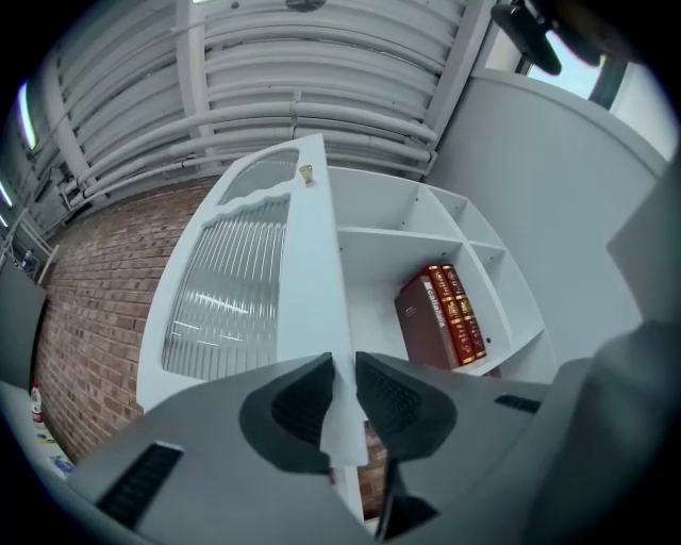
depth check: the small knob @ (308, 174) vs the surface at (393, 241), which is farther
Answer:
The surface at (393, 241).
Quick one: depth of the surface at (395, 134)?
Answer:
Approximately 112.0 centimetres.
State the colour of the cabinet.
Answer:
The cabinet is white.
distance camera the surface at (329, 143)
Answer:
Approximately 87.2 centimetres.
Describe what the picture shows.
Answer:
A gripper is in front of a white cabinet with an open ribbed-glass door and thick books inside, in a room with a brick wall.
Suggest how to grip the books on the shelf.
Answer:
Grip firmly by the spine.
